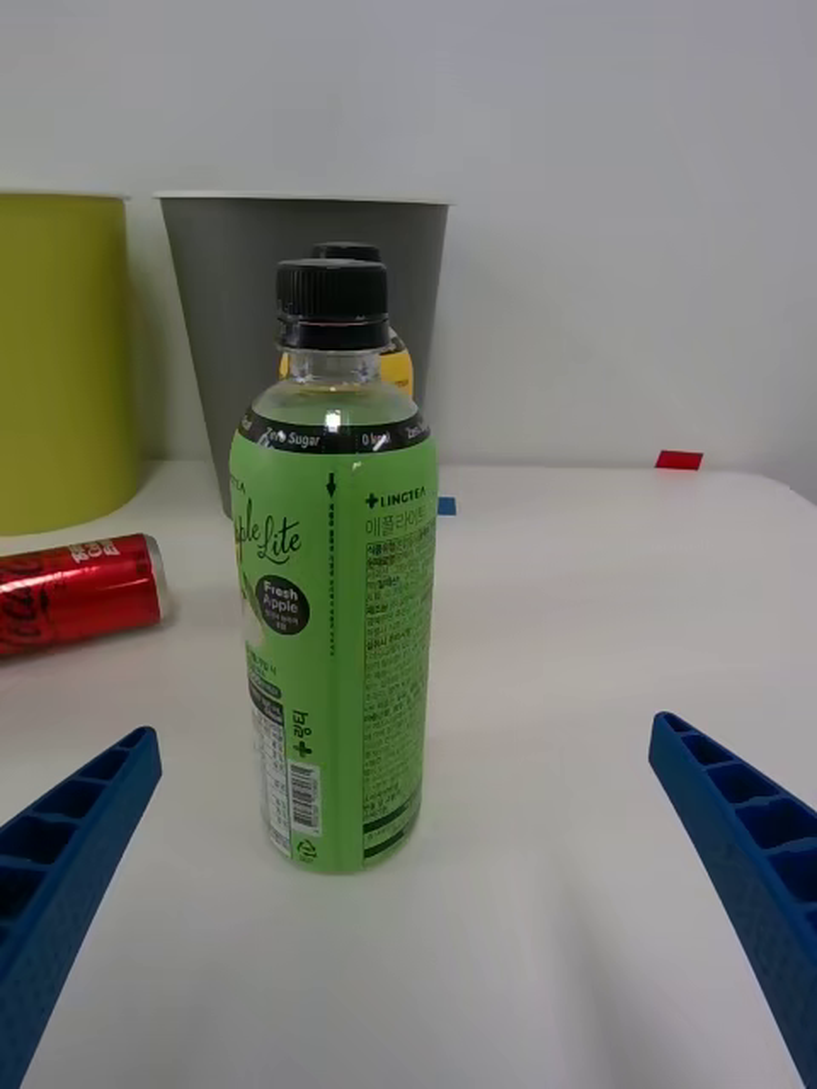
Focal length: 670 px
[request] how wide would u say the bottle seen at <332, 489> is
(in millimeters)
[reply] approximately 58mm
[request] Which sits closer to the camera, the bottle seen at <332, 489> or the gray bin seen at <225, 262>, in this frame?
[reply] the bottle
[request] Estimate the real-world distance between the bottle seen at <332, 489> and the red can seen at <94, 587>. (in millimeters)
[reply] approximately 233mm
